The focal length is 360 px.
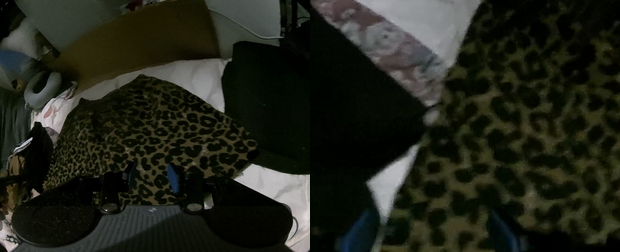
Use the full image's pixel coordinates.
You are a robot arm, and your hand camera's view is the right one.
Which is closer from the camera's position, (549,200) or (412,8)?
(549,200)

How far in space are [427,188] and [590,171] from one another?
14.3 centimetres

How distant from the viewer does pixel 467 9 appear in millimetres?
378

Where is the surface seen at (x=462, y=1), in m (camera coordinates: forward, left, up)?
(0.383, 0.000, 0.140)

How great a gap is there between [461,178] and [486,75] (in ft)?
0.337

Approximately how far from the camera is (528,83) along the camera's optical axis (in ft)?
1.080

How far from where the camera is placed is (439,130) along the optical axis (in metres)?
0.284

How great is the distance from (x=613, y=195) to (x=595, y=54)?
0.461 ft

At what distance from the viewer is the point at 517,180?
28.2 cm

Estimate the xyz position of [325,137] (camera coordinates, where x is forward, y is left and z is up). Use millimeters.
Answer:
(263, 109, -9)

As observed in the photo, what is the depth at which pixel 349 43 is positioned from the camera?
32.2cm

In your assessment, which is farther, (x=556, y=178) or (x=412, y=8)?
(x=412, y=8)

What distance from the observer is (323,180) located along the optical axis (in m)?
0.245

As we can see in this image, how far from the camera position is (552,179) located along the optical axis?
0.287 m

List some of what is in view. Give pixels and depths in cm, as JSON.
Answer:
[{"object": "leopard-print garment", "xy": [598, 106], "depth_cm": 33.0}]

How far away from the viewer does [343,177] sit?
0.257 metres
